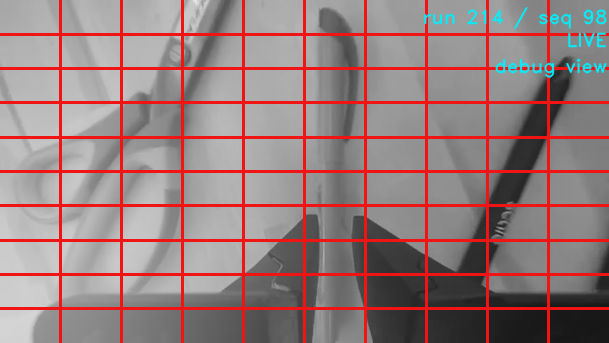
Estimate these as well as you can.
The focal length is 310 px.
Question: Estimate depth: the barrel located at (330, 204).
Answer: approximately 128 mm

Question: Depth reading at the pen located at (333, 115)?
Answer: approximately 128 mm

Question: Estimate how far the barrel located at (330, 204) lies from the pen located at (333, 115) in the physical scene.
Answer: approximately 37 mm

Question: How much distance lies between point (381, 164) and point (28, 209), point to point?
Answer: approximately 156 mm

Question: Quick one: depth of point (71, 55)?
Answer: approximately 141 mm

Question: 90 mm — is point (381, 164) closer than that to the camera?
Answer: no

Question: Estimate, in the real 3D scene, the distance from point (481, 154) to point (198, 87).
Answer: approximately 128 mm

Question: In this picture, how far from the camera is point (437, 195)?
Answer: approximately 132 mm

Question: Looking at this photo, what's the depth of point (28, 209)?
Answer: approximately 134 mm

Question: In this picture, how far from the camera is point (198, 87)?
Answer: approximately 138 mm

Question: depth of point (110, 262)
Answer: approximately 138 mm

